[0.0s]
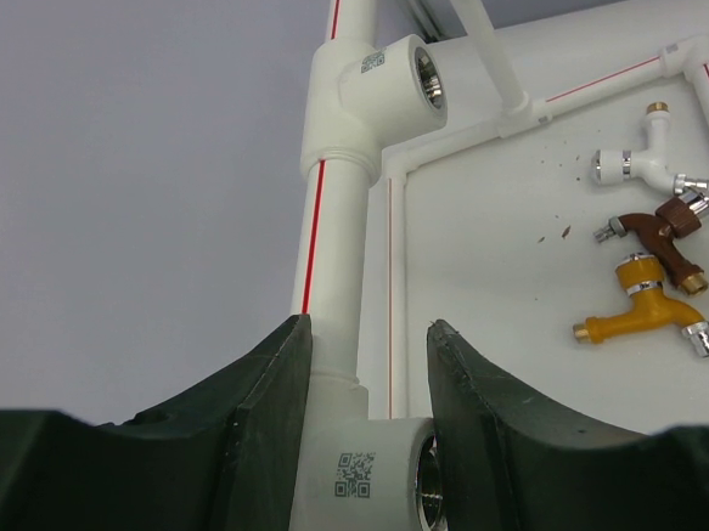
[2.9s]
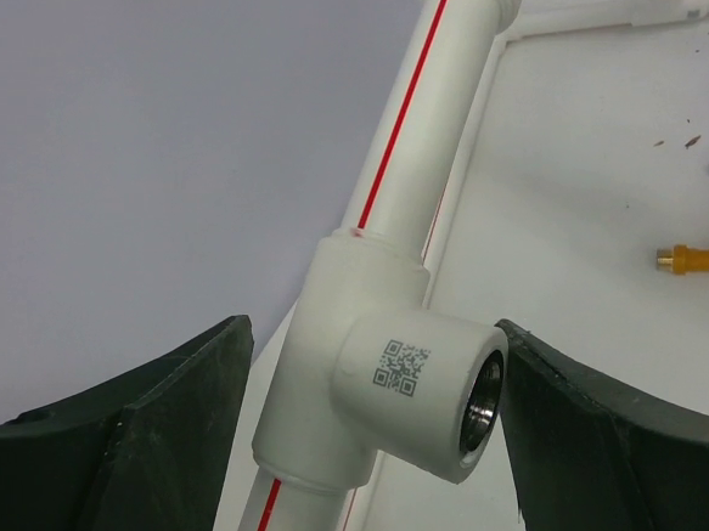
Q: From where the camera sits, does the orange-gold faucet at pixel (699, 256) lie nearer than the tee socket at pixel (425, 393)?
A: No
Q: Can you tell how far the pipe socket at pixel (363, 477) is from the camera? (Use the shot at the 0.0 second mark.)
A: 12 centimetres
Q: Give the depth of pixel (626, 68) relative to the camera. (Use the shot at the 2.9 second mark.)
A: 51 centimetres
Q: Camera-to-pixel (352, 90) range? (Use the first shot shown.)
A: 19 centimetres
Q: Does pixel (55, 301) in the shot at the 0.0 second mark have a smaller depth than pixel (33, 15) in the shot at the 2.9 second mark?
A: No
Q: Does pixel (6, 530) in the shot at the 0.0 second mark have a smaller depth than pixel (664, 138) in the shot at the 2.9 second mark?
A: Yes
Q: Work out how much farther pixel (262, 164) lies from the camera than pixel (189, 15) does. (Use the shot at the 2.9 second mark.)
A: 12 centimetres
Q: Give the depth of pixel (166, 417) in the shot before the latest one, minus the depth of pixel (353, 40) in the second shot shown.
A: -47 centimetres
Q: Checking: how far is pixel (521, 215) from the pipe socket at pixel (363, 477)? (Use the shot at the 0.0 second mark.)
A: 50 centimetres
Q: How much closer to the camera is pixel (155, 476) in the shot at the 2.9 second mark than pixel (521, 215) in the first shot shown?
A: 48 centimetres
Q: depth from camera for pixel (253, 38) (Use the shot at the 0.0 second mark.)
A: 58 centimetres
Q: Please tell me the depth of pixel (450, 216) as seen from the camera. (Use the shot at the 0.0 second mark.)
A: 62 centimetres
